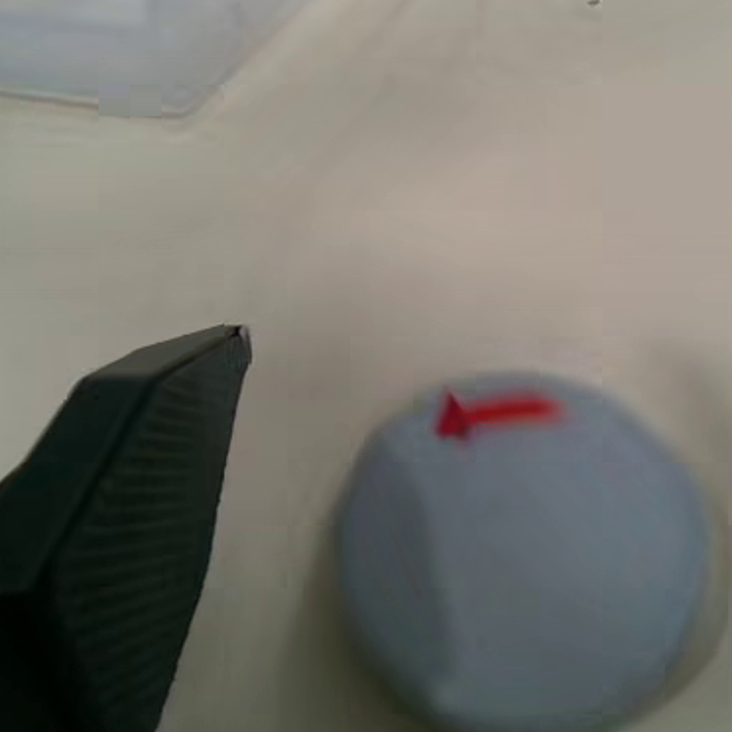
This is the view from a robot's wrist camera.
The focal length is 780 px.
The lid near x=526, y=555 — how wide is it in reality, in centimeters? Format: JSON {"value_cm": 5.1}
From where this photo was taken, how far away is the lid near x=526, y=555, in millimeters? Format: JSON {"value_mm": 99}
